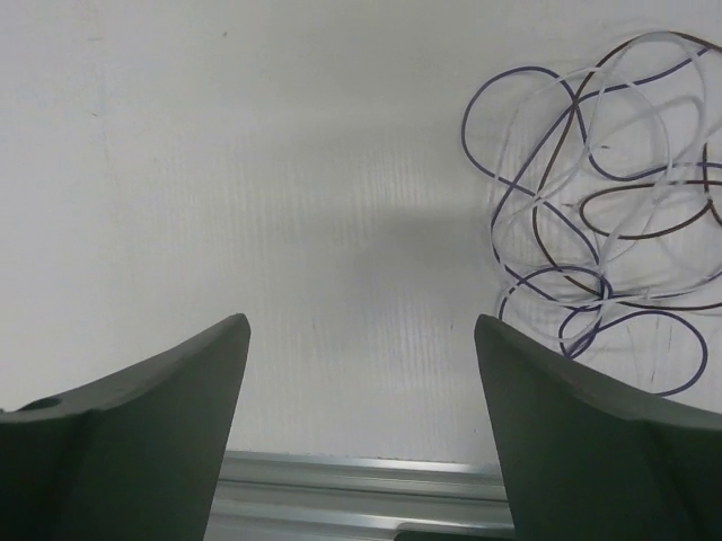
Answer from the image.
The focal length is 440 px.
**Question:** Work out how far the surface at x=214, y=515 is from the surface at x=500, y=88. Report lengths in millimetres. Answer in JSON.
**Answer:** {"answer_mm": 330}

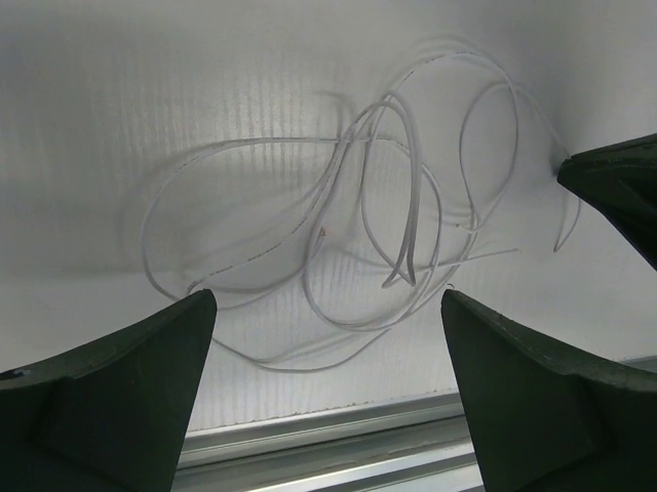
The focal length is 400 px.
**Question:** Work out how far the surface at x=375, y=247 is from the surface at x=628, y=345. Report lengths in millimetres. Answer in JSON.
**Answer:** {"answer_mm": 215}

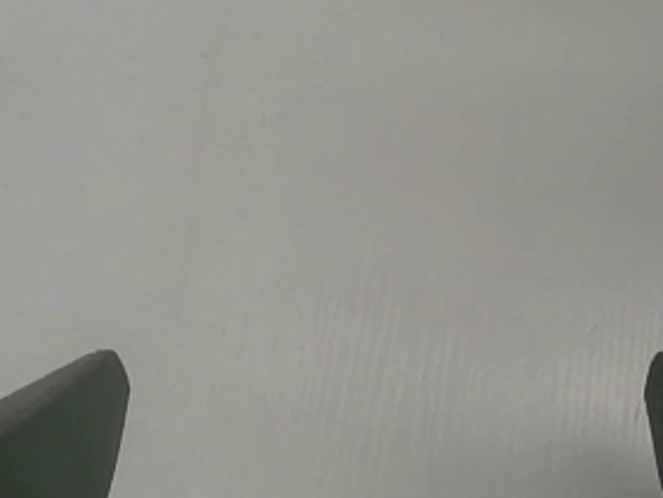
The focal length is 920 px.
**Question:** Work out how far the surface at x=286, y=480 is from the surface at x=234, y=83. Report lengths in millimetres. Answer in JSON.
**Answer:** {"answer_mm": 182}

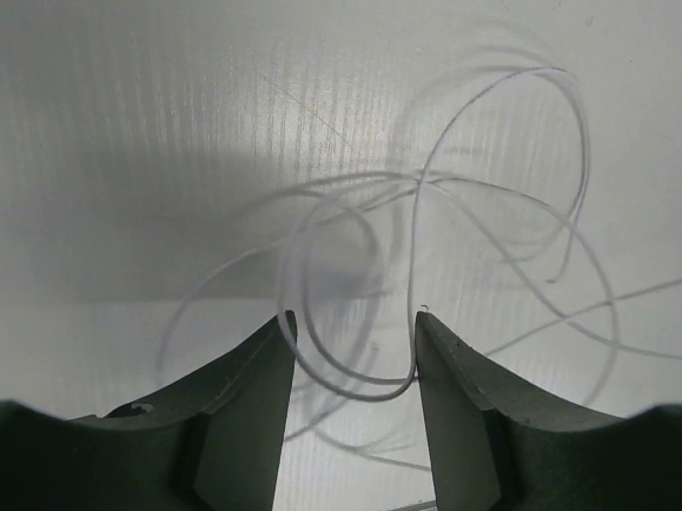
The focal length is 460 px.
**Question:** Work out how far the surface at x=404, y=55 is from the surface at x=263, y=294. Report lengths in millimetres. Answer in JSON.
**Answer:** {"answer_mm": 88}

